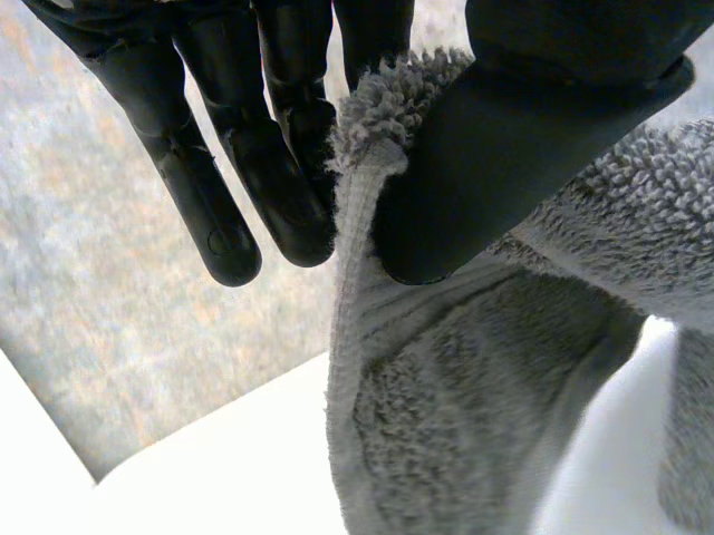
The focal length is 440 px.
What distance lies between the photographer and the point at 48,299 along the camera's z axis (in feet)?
2.006

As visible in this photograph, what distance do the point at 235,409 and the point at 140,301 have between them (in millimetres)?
217

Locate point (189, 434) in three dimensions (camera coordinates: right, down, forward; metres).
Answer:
(-0.255, 0.246, 0.657)

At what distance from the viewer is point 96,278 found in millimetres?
624

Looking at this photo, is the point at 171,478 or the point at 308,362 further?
the point at 308,362

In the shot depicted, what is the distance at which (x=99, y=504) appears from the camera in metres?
0.576

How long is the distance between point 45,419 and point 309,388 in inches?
14.87

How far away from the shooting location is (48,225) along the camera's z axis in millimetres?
599

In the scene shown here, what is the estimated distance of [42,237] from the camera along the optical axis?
1.966 ft

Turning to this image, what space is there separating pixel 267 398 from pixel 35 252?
383 millimetres

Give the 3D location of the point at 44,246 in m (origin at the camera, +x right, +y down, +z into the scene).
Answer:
(-0.435, -0.034, 0.601)

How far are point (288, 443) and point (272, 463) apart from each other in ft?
0.100

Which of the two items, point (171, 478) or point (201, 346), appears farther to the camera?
point (201, 346)

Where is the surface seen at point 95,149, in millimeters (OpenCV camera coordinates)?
(-364, -168, 601)

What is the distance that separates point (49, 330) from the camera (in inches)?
24.32

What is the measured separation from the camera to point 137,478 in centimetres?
59.8

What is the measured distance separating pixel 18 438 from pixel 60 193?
32.4 cm

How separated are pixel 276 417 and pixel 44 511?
0.291 m

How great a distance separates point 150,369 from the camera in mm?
662

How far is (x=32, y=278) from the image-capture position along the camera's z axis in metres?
0.603
